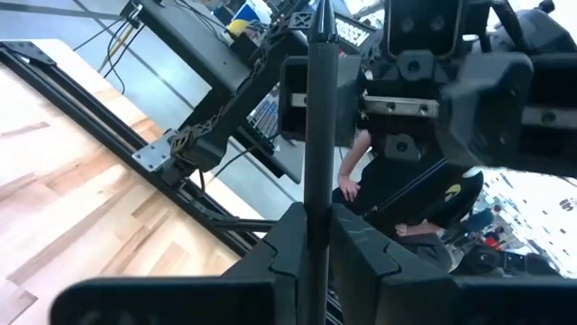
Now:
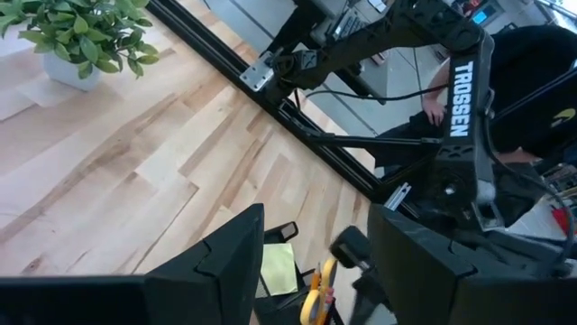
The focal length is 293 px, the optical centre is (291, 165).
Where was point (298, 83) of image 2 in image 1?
[197, 163]
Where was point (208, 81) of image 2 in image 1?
[90, 160]
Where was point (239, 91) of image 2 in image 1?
[131, 171]
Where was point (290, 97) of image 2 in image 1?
[192, 177]
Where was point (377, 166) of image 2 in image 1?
hidden
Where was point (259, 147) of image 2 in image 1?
[145, 235]
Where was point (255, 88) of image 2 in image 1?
[150, 167]
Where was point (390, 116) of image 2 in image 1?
hidden
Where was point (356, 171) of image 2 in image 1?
hidden
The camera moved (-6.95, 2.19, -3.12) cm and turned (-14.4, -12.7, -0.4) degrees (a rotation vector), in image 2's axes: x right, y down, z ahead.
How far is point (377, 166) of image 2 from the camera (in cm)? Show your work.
In image 1: hidden, so can't triangulate
Depth by eye ~ 80.0 cm
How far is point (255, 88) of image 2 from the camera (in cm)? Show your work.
In image 1: (150, 167)
Lens distortion: small
With the camera's turn undone = (150, 167) rotated by (14.4, 12.7, 0.4) degrees = (221, 94)
Shift in x = 221 - 255 = -34 px
Pixels from centre = 221 - 291 = -70 px
Depth = (focal length * move right - pixels from centre * move ahead) / shift = (293 * (-6.95) - (-70) * (-3.12)) / (-34) = (-2036.35 - 218.4) / (-34) = -2254.75 / (-34) = 66.3 cm
